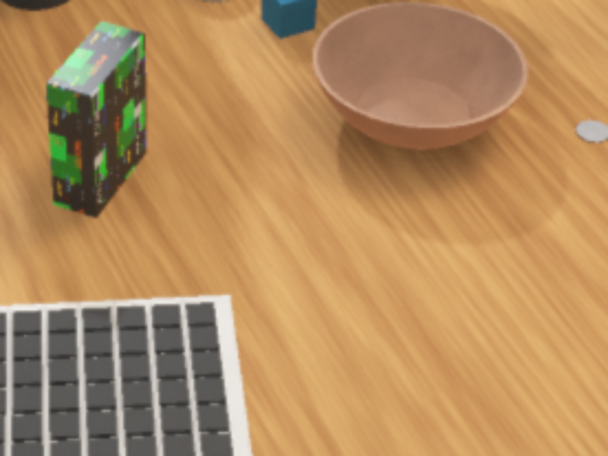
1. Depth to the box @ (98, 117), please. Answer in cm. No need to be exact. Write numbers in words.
Ninety-one centimetres.
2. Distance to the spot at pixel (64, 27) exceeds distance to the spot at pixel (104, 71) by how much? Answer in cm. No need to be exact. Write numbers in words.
Nineteen centimetres.
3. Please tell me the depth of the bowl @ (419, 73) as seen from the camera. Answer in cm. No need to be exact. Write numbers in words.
One hundred seven centimetres.
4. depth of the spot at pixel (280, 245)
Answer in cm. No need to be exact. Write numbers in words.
Ninety-four centimetres.
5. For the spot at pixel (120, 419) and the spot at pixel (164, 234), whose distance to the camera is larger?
The spot at pixel (164, 234).
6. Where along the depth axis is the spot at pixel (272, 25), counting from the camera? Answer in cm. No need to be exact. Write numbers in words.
One hundred ten centimetres.
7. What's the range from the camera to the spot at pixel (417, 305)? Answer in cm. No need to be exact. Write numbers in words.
Ninety-one centimetres.
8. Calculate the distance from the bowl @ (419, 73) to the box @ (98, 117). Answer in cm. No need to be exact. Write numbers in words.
Twenty-five centimetres.
